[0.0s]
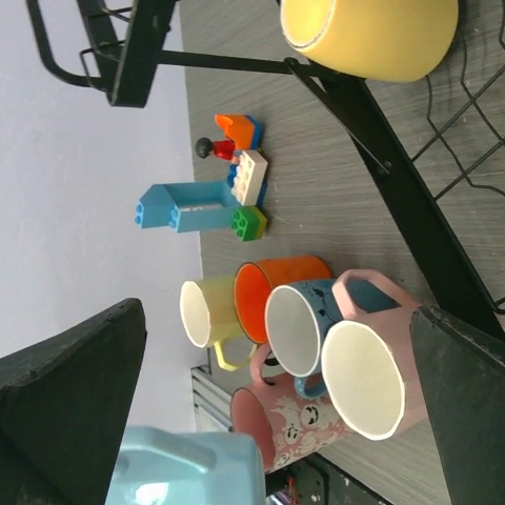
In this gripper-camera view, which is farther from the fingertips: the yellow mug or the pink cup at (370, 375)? The yellow mug
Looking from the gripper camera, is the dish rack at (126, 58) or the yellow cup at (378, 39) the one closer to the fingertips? The dish rack
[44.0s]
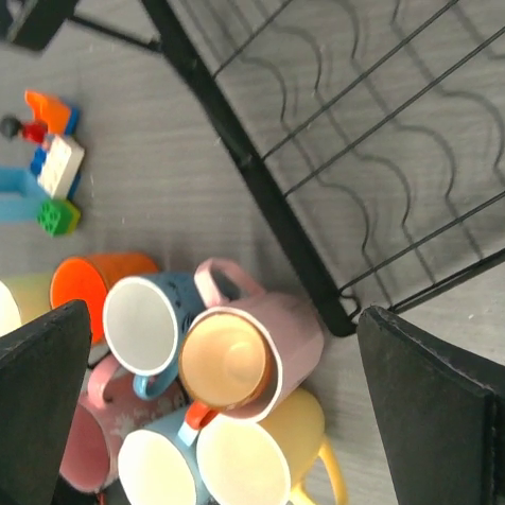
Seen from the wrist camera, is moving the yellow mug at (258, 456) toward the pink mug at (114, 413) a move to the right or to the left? Left
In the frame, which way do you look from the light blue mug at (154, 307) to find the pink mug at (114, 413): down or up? Down
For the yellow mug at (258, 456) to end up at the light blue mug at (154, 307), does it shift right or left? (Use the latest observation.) Left
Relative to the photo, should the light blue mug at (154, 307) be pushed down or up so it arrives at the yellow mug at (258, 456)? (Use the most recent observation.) Down
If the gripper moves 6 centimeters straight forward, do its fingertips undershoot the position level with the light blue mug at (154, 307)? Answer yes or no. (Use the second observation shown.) Yes
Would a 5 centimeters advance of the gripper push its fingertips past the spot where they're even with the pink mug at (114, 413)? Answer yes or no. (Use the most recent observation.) No
